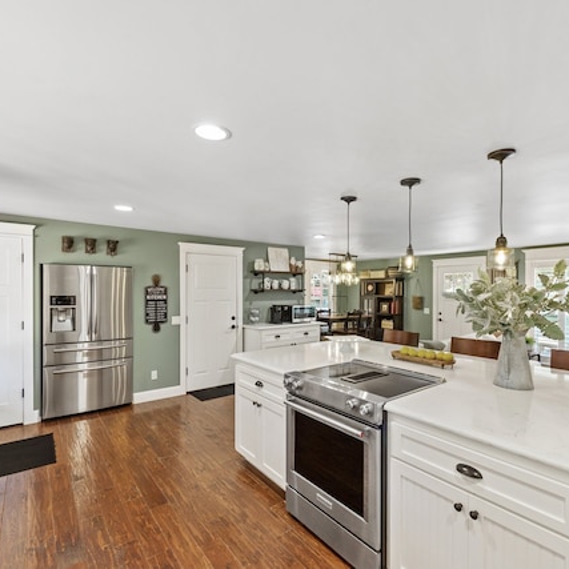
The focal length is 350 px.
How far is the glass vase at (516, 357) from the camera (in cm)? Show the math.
Opposite edges: (515, 331), (515, 390)
Real span ~ 32.5 cm
Span in pixels = 390 - 331 = 59 px
Depth = focal length * real span / span in pixels = 350 * 32.5 / 59 = 192.8 cm
